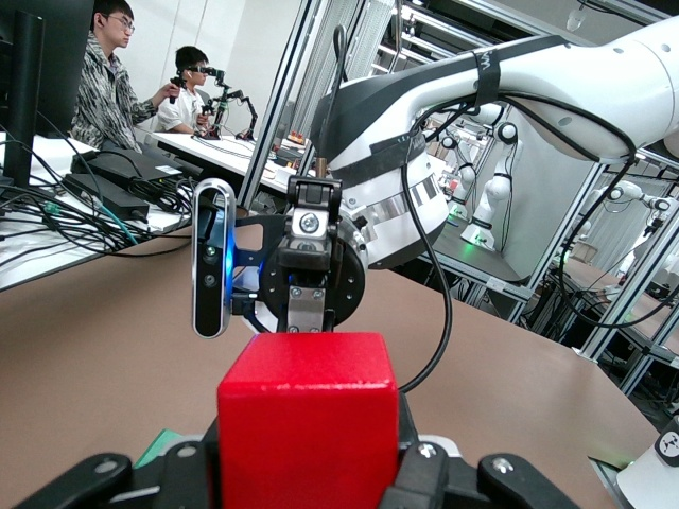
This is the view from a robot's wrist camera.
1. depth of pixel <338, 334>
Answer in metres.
The distance from the camera to pixel <338, 334> is 0.160 metres.
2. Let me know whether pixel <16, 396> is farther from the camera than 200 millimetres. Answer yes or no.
Yes
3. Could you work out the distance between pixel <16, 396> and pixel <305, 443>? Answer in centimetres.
Straight-line distance, pixel <16, 396> to pixel <305, 443>: 45.2 centimetres.
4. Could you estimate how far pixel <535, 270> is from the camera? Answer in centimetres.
The camera sees pixel <535, 270> at a depth of 199.9 centimetres.
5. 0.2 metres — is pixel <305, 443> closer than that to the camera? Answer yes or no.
Yes
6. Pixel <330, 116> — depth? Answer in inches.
In this image, the depth of pixel <330, 116> is roughly 14.9 inches.
